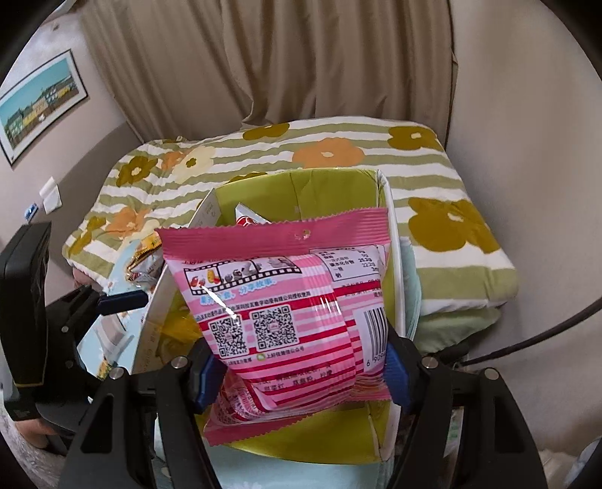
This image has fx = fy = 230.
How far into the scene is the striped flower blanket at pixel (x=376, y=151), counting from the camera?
~0.833 m
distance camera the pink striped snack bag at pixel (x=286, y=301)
~0.085 m
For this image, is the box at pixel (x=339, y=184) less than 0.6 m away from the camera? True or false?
true
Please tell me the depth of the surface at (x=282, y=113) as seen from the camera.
~1.183 m
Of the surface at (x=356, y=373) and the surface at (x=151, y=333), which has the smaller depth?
the surface at (x=356, y=373)
